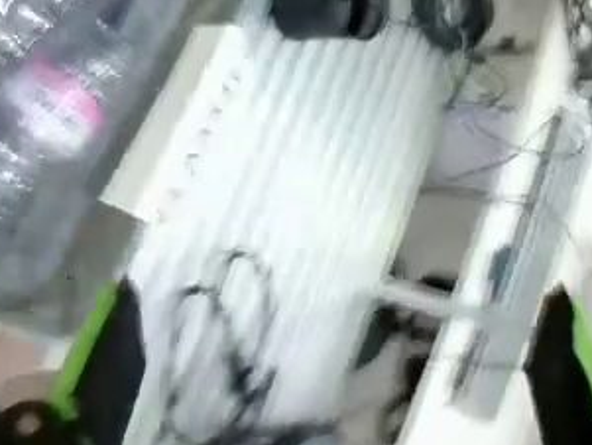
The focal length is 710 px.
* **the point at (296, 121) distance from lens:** 31.1 inches
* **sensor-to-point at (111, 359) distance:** 4.9 inches
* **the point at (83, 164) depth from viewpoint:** 17.9 inches
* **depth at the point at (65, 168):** 17.7 inches
